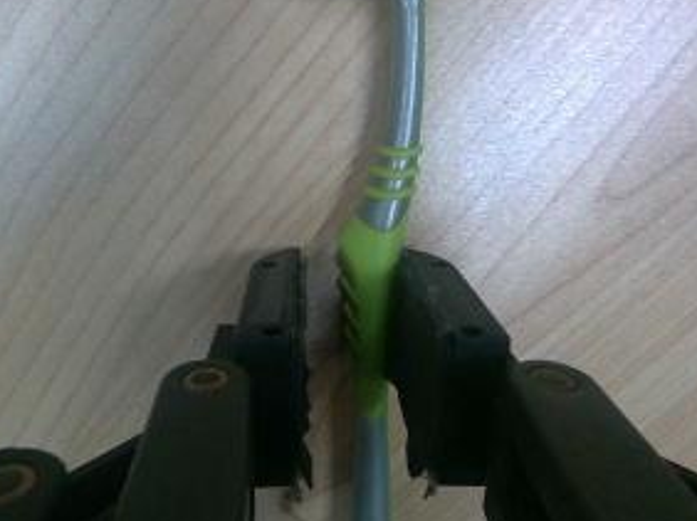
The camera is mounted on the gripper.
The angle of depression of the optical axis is 74°.
